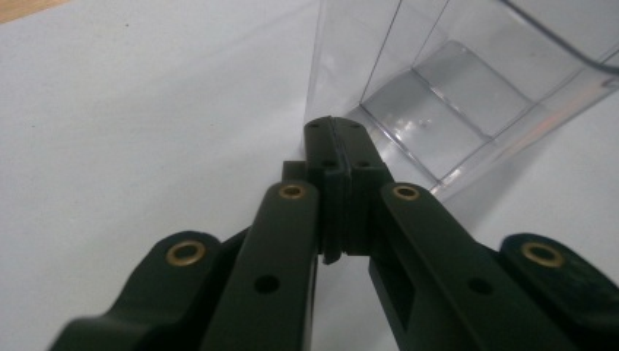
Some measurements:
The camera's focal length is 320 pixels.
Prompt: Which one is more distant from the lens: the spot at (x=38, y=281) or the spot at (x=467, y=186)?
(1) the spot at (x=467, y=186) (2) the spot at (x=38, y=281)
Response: 1

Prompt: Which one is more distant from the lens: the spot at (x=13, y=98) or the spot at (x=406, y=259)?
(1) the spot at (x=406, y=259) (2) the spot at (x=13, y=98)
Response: 2

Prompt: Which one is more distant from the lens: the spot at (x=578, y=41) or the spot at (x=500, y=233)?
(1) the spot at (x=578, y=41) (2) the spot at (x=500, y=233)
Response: 1

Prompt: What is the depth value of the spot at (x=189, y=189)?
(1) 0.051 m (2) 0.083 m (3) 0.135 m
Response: 3

